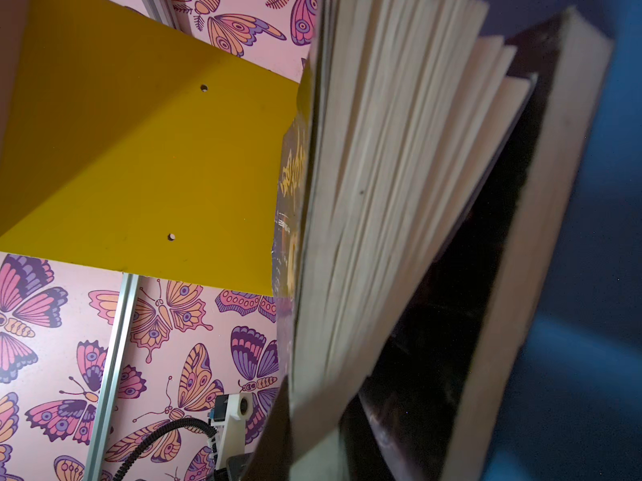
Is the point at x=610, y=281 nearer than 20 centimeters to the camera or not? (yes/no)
yes
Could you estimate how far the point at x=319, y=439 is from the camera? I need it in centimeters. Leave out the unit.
7.5
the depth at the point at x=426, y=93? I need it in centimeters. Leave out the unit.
6.0
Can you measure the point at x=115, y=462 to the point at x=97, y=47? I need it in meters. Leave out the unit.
0.842
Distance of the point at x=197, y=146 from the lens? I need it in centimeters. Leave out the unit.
24.1
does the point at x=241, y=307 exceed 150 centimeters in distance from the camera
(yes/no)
no
